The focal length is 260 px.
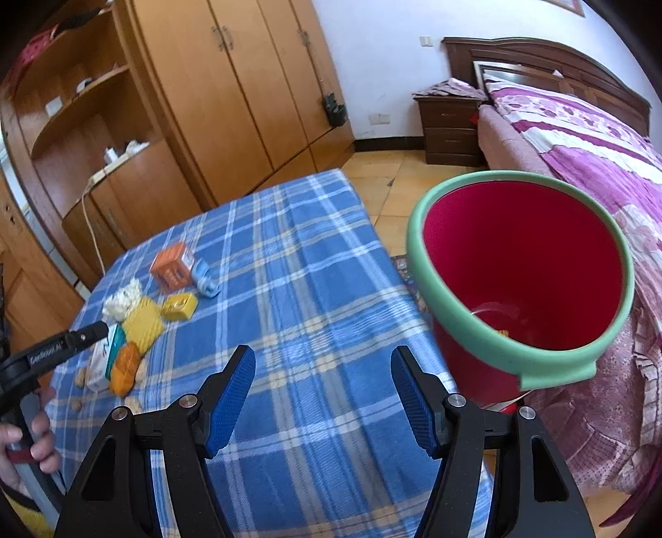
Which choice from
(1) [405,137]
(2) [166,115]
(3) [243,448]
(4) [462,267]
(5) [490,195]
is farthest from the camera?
(1) [405,137]

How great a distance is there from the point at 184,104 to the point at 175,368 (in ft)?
3.046

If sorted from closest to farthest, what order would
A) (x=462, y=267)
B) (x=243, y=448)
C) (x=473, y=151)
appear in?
(x=243, y=448) < (x=462, y=267) < (x=473, y=151)

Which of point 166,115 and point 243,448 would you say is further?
point 166,115

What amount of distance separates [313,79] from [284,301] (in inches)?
68.69

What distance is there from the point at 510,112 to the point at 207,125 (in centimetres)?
146.4

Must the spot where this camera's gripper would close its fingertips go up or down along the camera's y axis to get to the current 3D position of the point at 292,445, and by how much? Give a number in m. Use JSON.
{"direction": "down", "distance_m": 0.066}

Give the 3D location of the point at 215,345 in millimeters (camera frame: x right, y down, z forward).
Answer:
(-101, 57, 215)

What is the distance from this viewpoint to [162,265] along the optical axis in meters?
0.267

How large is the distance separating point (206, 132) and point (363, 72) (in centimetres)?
150.9

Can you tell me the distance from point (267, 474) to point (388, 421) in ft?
0.277

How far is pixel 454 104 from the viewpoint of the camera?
1189 millimetres

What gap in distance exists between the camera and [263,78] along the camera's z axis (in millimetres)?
946

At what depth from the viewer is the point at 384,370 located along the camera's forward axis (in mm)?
160

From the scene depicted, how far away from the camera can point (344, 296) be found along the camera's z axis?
21.6 cm

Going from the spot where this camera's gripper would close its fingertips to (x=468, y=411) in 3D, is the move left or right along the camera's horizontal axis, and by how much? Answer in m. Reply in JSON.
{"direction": "right", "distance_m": 0.045}

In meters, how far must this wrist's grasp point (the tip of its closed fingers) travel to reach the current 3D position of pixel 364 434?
0.059

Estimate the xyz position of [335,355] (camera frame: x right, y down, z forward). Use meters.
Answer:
(0.007, 0.052, 0.179)

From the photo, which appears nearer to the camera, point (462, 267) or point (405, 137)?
point (462, 267)

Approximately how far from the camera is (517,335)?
32.8cm

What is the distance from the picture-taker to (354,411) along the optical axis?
146 mm

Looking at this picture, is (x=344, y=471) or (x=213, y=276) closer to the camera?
(x=344, y=471)

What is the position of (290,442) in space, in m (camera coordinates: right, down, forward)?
(-0.022, 0.102, 0.140)

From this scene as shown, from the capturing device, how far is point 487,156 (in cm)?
107.1

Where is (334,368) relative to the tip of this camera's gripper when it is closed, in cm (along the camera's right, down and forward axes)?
(0.5, 2.3, 4.2)

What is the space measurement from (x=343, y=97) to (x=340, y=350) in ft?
7.229

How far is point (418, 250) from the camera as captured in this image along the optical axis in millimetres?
196
